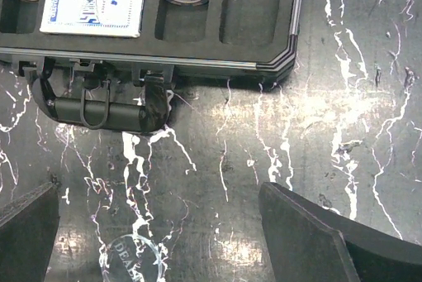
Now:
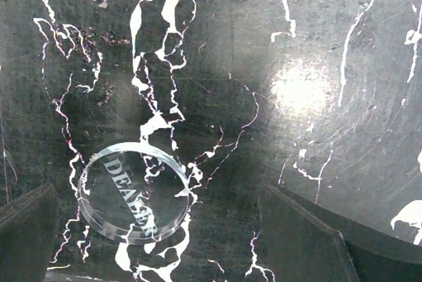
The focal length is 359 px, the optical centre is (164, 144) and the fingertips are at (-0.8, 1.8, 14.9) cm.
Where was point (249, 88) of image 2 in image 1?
[181, 197]
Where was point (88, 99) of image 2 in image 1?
[108, 213]
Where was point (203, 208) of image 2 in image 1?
[171, 273]
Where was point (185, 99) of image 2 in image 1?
[152, 207]
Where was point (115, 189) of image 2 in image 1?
[121, 262]
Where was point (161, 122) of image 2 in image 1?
[142, 221]
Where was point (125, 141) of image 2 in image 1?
[125, 233]
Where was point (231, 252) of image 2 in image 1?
out of view
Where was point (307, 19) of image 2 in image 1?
[199, 161]
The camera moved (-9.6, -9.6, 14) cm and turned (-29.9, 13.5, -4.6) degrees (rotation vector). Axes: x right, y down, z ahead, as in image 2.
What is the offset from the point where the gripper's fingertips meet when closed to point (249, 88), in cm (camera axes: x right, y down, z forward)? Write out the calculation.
In image 1: (181, 197)
Lens distortion: small
Without the rotation = (181, 197) rotated by (29.9, -13.5, 4.6) degrees = (95, -1)
Disparity in x = 95 - 249 = -154 px
Pixels from centre = 95 - 164 = -69 px
Depth = (focal length * move right - pixels from centre * move ahead) / disparity = (359 * (-9.6) - (-69) * 14) / (-154) = (-3446.4 - (-966)) / (-154) = -2480.4 / (-154) = 16.1 cm
Right of the camera = (x - centre x) * depth / focal length = (249 - 164) * 16.1 / 359 = 3.8 cm
Down from the camera = (y - centre y) * depth / focal length = (88 - 144) * 16.1 / 359 = -2.5 cm
From the fingertips = (right, down, depth) - fingertips = (3.8, -2.5, 16.1) - (-0.8, 1.8, 14.9) = (4.6, -4.3, 1.2) cm
Would the fingertips close on that exact spot? no
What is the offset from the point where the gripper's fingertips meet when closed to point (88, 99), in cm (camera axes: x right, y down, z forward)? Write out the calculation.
In image 1: (108, 213)
Lens distortion: small
Without the rotation = (108, 213) rotated by (29.9, -13.5, 4.6) degrees = (12, 8)
Disparity in y = 8 - 99 = -91 px
Pixels from centre = 8 - 144 = -136 px
Depth = (focal length * move down - pixels from centre * move ahead) / disparity = (359 * (-9.6) - (-136) * 14) / (-91) = (-3446.4 - (-1904)) / (-91) = -1542.4 / (-91) = 16.9 cm
Right of the camera = (x - centre x) * depth / focal length = (88 - 164) * 16.9 / 359 = -3.6 cm
Down from the camera = (y - centre y) * depth / focal length = (99 - 144) * 16.9 / 359 = -2.1 cm
From the fingertips = (right, down, depth) - fingertips = (-3.6, -2.1, 16.9) - (-0.8, 1.8, 14.9) = (-2.8, -3.9, 2.0) cm
Would the fingertips close on that exact spot? no
